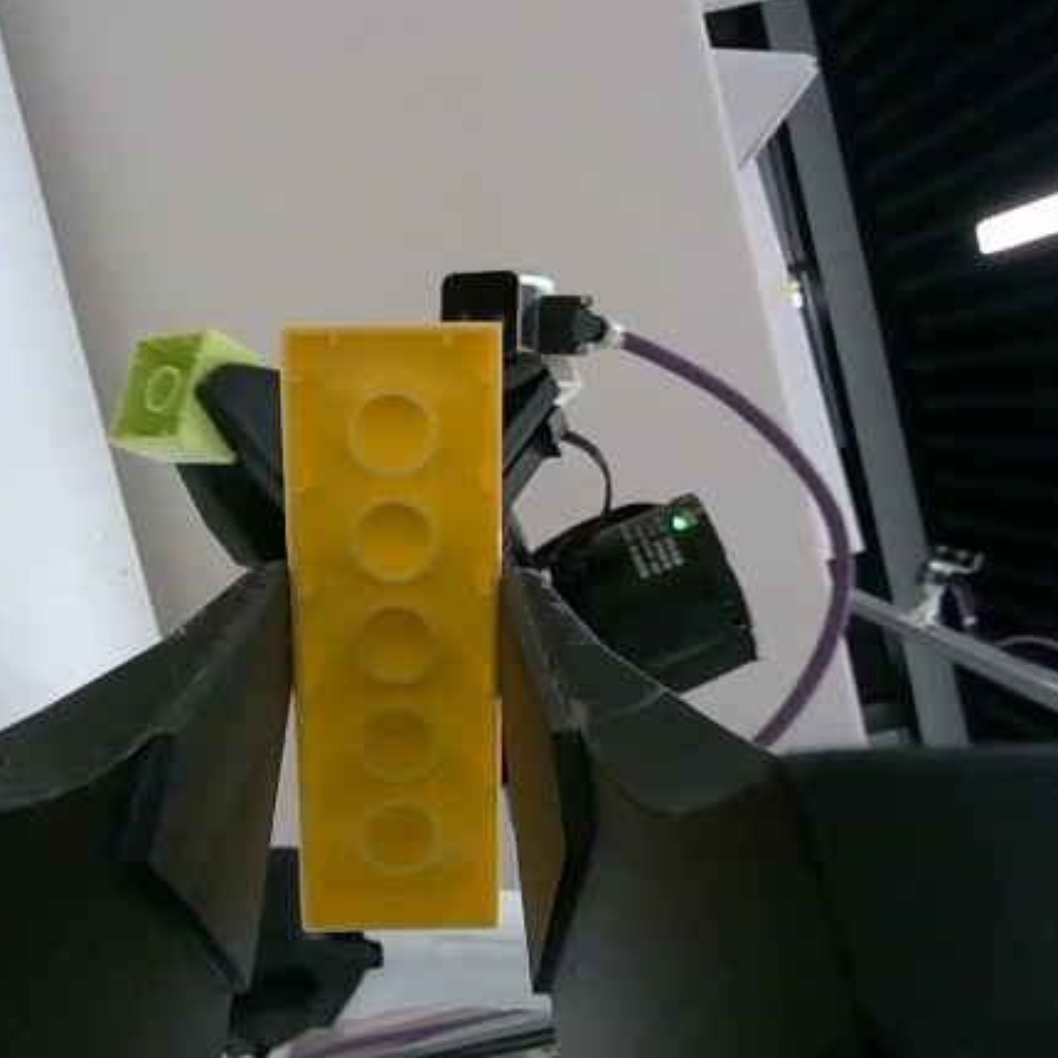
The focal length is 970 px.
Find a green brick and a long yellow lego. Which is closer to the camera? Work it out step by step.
Green brick: pixel (161, 424), depth ≈ 25.1 cm
Long yellow lego: pixel (389, 407), depth ≈ 13.6 cm
Comparison: 13.6 < 25.1
Closer: long yellow lego
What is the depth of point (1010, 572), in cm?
303.0
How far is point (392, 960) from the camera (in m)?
0.49
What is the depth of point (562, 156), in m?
0.76
